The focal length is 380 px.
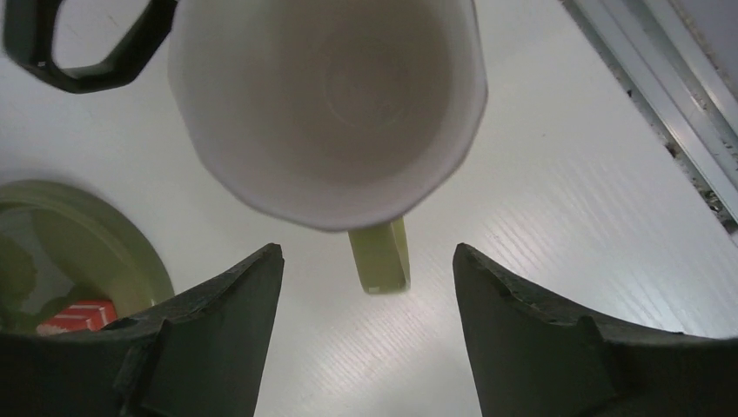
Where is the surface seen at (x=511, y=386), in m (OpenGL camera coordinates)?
(0.034, -0.043, -0.091)

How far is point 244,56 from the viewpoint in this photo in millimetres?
113

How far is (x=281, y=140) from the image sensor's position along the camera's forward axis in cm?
12.3

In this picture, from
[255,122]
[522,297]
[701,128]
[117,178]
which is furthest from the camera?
[117,178]

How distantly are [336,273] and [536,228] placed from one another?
125mm

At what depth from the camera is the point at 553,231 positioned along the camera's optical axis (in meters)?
0.219

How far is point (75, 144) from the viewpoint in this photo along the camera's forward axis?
0.234m

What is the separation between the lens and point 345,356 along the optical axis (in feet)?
0.853

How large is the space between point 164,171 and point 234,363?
7.00 inches

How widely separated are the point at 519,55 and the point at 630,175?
0.091 m

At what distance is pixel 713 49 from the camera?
192 mm

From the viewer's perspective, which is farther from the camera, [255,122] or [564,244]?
[564,244]

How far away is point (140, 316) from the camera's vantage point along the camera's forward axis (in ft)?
0.262

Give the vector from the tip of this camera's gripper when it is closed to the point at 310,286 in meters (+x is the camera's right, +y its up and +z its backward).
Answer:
(-0.039, -0.034, -0.097)

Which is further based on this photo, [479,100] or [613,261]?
[613,261]

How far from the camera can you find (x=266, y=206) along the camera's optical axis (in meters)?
0.110

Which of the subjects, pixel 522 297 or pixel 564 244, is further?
pixel 564 244

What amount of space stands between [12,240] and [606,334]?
1.135ft

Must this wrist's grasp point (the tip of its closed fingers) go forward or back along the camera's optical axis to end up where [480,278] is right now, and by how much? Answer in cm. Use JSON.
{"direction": "back", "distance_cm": 3.6}

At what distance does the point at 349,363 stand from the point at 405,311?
0.193 feet

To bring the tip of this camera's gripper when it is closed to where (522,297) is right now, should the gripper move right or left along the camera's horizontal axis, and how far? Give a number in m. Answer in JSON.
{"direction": "right", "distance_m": 0.038}

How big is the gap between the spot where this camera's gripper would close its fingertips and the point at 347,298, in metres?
0.107

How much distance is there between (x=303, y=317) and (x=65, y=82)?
0.182 metres

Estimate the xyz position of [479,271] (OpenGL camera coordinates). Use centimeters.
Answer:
(3.3, -1.9, -11.5)

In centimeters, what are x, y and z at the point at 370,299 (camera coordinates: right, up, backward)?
(-0.1, -5.9, -24.4)

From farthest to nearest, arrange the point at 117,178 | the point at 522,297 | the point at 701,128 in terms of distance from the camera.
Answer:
the point at 117,178 > the point at 701,128 > the point at 522,297

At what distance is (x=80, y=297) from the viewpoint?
26.4cm
